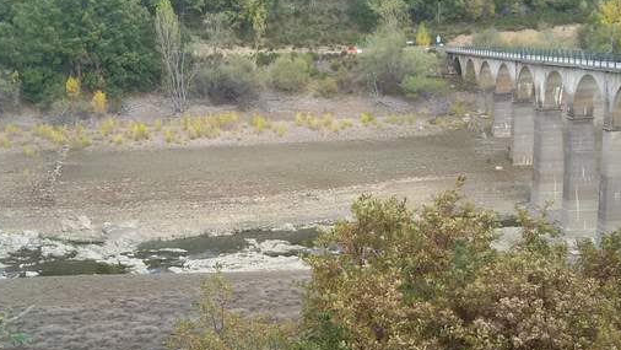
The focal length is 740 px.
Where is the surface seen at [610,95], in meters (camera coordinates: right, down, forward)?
(15.54, -4.13, 37.81)

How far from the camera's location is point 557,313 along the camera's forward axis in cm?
1294

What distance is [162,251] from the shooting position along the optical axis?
36183mm

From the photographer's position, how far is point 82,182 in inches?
2008

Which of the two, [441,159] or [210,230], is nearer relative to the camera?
[210,230]

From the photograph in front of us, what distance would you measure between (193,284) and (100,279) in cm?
420

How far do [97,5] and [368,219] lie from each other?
67.4 meters

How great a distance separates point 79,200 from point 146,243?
10763 mm

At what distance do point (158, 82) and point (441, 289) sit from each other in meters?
67.4

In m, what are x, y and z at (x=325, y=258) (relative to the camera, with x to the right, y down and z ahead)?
(0.34, 1.85, 16.32)

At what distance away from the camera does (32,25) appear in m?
75.0

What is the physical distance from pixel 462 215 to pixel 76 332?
533 inches

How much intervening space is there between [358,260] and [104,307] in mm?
13209

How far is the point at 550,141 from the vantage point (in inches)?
1800

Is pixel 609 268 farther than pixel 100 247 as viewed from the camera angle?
No

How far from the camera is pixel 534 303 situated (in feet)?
42.2

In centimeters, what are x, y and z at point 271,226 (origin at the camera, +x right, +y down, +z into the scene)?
(-209, 281, 4018)

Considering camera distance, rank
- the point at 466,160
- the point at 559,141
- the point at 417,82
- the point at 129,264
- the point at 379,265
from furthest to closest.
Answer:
the point at 417,82, the point at 466,160, the point at 559,141, the point at 129,264, the point at 379,265

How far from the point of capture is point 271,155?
59.3 meters

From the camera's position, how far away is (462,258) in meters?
15.6

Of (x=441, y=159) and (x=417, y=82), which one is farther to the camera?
(x=417, y=82)

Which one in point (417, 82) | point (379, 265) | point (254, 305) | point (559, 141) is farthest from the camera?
point (417, 82)

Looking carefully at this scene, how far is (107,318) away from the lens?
25.6m
